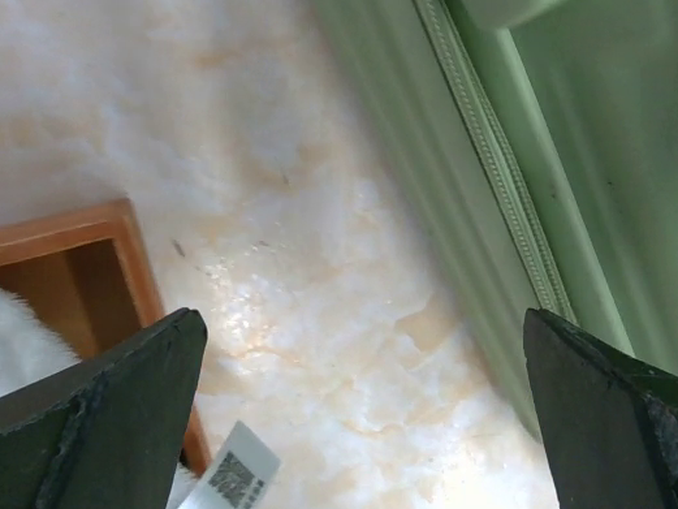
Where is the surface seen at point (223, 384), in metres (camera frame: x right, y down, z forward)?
(-0.055, 0.062, 0.269)

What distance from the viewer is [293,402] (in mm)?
284

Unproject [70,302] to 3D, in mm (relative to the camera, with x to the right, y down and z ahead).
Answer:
(-111, 20, 237)

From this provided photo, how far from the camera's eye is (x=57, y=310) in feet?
0.774

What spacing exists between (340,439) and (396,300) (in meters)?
0.080

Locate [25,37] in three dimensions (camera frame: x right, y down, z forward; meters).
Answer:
(-0.118, -0.082, 0.213)

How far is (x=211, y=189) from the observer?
247mm

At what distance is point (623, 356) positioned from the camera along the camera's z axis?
0.104 m

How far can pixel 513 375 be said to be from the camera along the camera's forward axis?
11.80 inches

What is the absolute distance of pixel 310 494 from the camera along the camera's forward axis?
30.0cm

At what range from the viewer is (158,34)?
227mm

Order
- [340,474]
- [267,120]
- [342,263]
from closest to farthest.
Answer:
[267,120] < [342,263] < [340,474]

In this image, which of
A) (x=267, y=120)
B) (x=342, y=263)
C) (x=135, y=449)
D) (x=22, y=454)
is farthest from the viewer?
(x=342, y=263)

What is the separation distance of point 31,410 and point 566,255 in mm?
170

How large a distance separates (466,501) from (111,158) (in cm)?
27.4

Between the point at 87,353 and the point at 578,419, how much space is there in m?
0.205

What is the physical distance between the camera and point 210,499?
0.661 ft

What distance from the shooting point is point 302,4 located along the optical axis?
9.51 inches

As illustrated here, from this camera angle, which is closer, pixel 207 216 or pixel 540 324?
pixel 540 324

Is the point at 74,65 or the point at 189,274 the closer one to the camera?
the point at 74,65

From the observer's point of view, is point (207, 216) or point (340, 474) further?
point (340, 474)

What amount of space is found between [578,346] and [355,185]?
0.172 m

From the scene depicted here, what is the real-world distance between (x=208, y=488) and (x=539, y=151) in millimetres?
162
